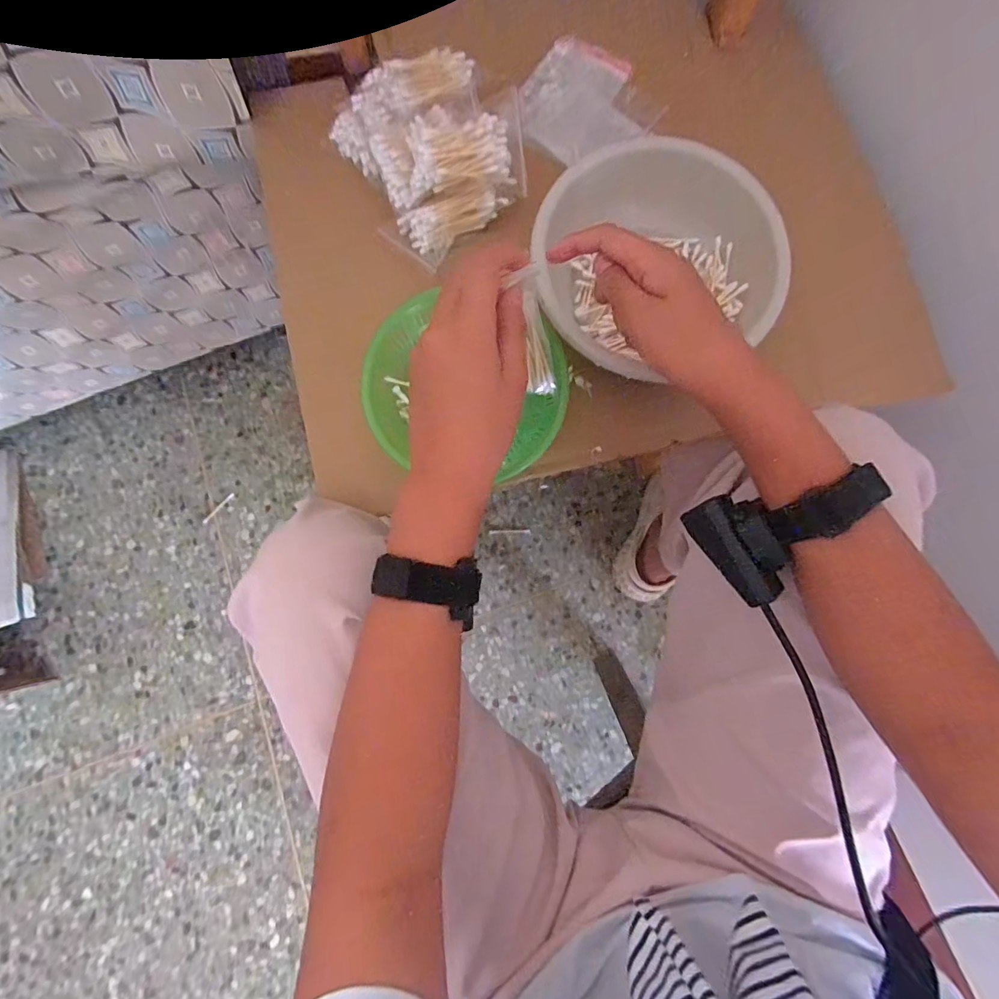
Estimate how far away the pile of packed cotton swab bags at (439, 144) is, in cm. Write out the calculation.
Edges: (376, 65), (497, 218)
Physical size ≈ 17.1 cm
Size in pixels = √((497 - 376)² + (218 - 65)²) = 195 px
Focal length ≈ 480 px
Depth = focal length × physical size / size in pixels = 480 × 17.1 / 195 = 42.1 cm
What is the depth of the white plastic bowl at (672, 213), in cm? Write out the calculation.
Edges: (531, 259), (791, 259)
Physical size ≈ 21.5 cm
Size in pixels = 791 - 531 = 260 px
Depth = focal length × physical size / size in pixels = 480 × 21.5 / 260 = 39.7 cm
